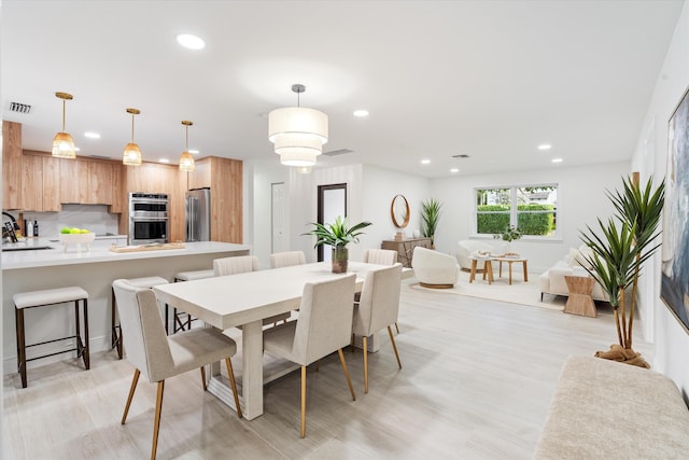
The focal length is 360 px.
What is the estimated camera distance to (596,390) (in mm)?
1683

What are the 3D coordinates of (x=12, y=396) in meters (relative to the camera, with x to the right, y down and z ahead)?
(-2.35, 1.18, 2.55)

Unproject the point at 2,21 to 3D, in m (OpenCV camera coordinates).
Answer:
(-1.95, -1.19, 2.05)

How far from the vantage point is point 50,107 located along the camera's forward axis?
3.52 metres

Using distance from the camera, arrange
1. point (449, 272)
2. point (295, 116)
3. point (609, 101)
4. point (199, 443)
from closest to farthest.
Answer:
point (199, 443) → point (295, 116) → point (609, 101) → point (449, 272)

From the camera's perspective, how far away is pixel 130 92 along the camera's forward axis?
312 centimetres

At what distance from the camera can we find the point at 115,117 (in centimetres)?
387

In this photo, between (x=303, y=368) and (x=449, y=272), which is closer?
(x=303, y=368)

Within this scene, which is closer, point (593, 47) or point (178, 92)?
point (593, 47)

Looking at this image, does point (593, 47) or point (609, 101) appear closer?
point (593, 47)

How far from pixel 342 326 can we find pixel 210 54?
2.06 metres

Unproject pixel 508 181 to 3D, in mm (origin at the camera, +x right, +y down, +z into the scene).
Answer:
(3710, -1095, 8141)

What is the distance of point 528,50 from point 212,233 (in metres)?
5.19

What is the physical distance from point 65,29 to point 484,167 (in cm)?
700

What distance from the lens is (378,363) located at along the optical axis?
3129 millimetres

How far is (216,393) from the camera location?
2570mm

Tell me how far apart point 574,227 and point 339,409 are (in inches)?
274

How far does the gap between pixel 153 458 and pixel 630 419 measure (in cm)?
226

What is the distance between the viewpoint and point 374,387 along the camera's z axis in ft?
8.88

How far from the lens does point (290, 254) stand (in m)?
4.06

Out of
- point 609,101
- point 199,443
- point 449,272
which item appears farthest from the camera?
point 449,272

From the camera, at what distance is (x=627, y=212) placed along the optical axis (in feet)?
7.89

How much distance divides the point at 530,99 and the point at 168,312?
4168 mm
